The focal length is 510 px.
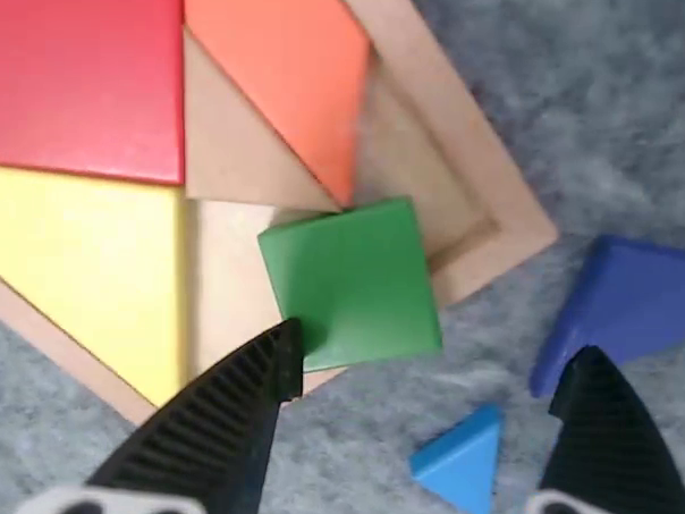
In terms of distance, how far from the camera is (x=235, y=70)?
100mm

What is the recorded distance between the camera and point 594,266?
0.125 meters

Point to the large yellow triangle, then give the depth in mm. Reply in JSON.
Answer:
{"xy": [86, 268], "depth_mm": 125}

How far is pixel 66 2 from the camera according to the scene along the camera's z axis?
0.096 meters

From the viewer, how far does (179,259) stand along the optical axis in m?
0.124

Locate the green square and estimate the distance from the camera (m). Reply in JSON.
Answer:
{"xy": [353, 279], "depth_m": 0.118}

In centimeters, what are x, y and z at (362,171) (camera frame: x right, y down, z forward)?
(0.4, -1.9, 11.6)

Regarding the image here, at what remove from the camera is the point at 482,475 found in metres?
0.154

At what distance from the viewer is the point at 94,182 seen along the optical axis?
114 millimetres

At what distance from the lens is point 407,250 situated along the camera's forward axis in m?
0.114

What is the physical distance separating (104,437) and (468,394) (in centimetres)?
11.4

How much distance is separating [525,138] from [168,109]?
0.251 ft

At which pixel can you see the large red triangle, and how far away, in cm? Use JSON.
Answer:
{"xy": [75, 75], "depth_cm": 10.1}

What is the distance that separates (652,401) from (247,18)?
0.148 metres

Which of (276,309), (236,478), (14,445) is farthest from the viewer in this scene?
(14,445)

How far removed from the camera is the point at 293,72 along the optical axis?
0.100 metres

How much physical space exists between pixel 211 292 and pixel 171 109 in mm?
49

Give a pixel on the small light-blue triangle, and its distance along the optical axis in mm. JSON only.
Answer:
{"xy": [466, 455], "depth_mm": 150}

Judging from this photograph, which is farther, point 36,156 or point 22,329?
point 22,329

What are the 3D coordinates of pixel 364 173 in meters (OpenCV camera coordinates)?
(0.005, -0.019, 0.116)

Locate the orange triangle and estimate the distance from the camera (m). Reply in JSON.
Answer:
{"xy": [285, 75], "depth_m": 0.101}

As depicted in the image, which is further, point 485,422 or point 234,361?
point 485,422

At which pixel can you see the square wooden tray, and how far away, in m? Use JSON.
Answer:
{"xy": [478, 154], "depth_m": 0.110}
